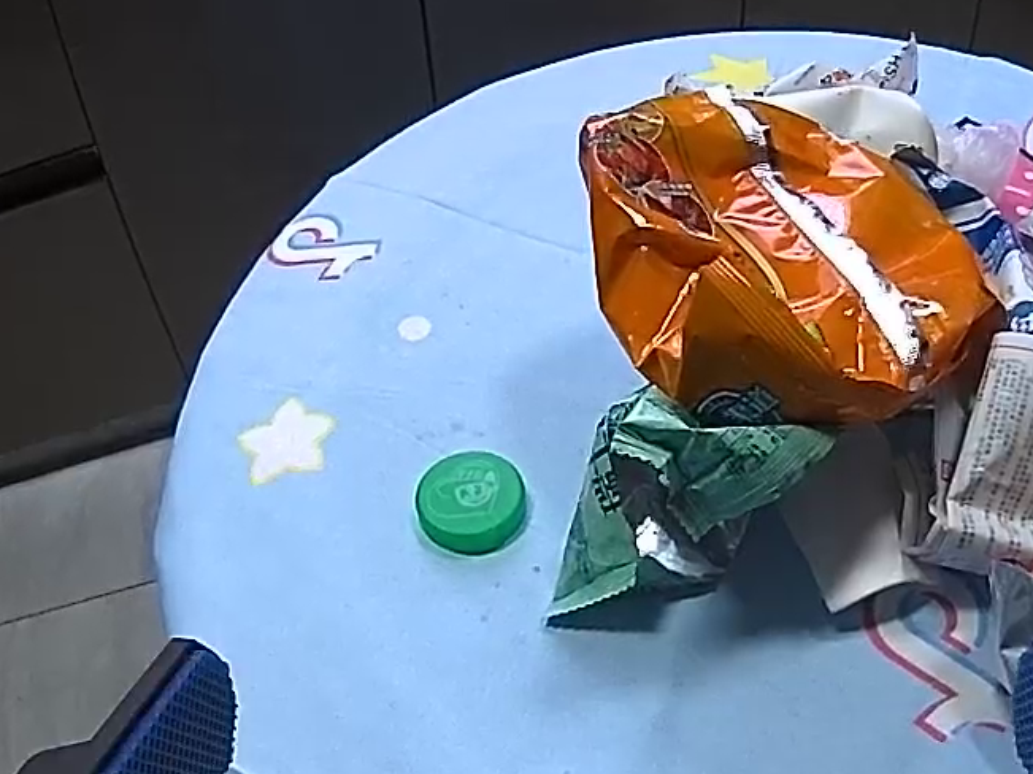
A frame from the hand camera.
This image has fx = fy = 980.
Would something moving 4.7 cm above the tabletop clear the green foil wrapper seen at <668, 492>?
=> Nope.
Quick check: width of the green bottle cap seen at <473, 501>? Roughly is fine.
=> 4 cm.
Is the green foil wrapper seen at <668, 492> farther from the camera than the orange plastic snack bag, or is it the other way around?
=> The orange plastic snack bag.
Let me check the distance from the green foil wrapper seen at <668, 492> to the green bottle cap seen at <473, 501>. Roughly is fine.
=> 8 cm.
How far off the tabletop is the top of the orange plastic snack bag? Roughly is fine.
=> 10 cm.
